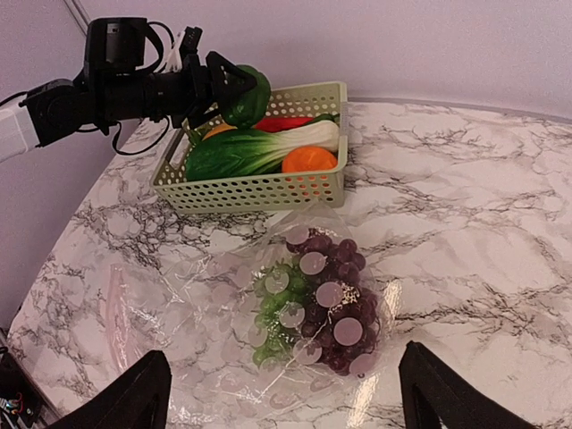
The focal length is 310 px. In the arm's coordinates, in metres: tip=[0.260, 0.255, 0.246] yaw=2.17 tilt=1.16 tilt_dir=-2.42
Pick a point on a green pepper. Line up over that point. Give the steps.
Green pepper: pixel (245, 112)
Where the gripper would land: (345, 400)
Error right in the image ≈ -0.077 m
Error up in the image ≈ 0.340 m
Image right, in the arm's axes = (cos(yaw), sin(yaw)) = (cos(2.17), sin(2.17)) = (-0.564, 0.826)
Image up, in the arm's axes = (-sin(yaw), cos(yaw)) = (-0.826, -0.564)
Move = error right × image right + error up × image up = -0.077 × (-0.564, 0.826) + 0.340 × (-0.826, -0.564) = (-0.237, -0.255) m
Target = tip + move = (0.260, 0.255) + (-0.237, -0.255) = (0.023, 0.000) m
Distance to move = √((-0.237)² + (-0.255)²) = 0.348 m
Lined up before the move (within 0.02 m)? 0.348 ≥ 0.02, so no
